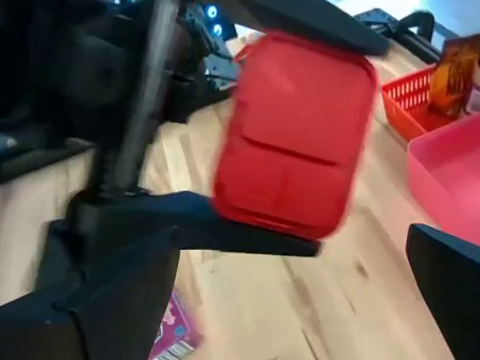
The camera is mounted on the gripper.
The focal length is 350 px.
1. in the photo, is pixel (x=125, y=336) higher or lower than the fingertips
In the photo, pixel (x=125, y=336) appears lower than the fingertips.
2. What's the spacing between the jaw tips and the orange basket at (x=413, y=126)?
The orange basket is located 14.4 in from the end effector's fingertips.
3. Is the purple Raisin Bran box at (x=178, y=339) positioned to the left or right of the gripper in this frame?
To bring the tool in line with the purple Raisin Bran box, nudge it left.
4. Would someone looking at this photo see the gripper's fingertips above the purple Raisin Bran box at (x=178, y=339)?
Yes.
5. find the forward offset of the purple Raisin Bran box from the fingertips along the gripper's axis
Along where the gripper points, the separation between its tips and the purple Raisin Bran box is 6.0 in.
